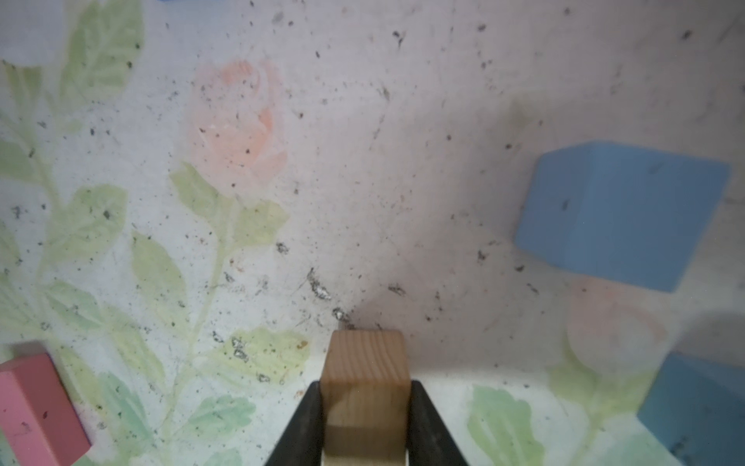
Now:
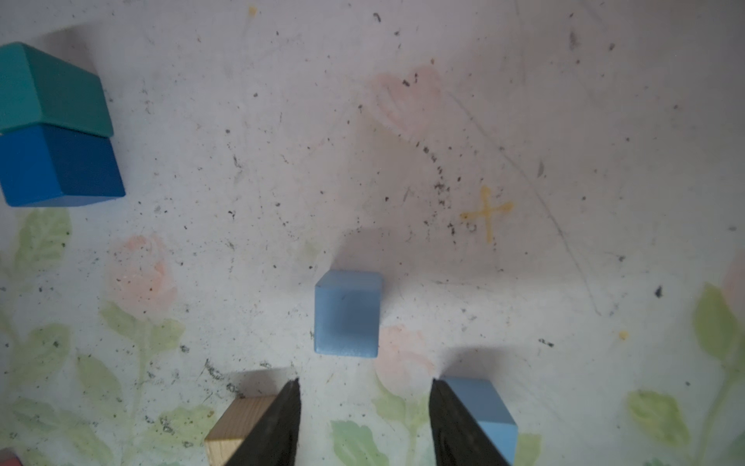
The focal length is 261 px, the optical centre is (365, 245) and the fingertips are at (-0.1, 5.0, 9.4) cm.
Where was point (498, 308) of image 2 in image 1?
out of view
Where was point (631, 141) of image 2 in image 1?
out of view
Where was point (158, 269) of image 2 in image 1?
[263, 120]
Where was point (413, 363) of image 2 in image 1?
[634, 325]
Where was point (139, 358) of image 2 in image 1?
[216, 251]
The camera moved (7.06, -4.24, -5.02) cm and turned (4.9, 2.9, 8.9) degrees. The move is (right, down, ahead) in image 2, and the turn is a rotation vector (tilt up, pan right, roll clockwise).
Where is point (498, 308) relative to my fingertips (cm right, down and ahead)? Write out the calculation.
In image 1: out of view, so can't triangulate
Depth by eye ~ 14.1 cm
Right of the camera ~ 7.2 cm
Down from the camera ~ 3.2 cm
Offset = (right, down, depth) - fingertips = (7.2, 3.2, 14.1) - (-0.1, 5.0, 9.4) = (7.3, -1.8, 4.7) cm
Between the fingers? no
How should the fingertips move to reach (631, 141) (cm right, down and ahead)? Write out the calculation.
In image 1: out of view, so can't triangulate
Depth by eye ~ 12.4 cm
Right of the camera ~ 12.6 cm
Down from the camera ~ -4.6 cm
Offset = (right, down, depth) - fingertips = (12.6, -4.6, 12.4) - (-0.1, 5.0, 9.4) = (12.7, -9.6, 3.0) cm
Between the fingers? no
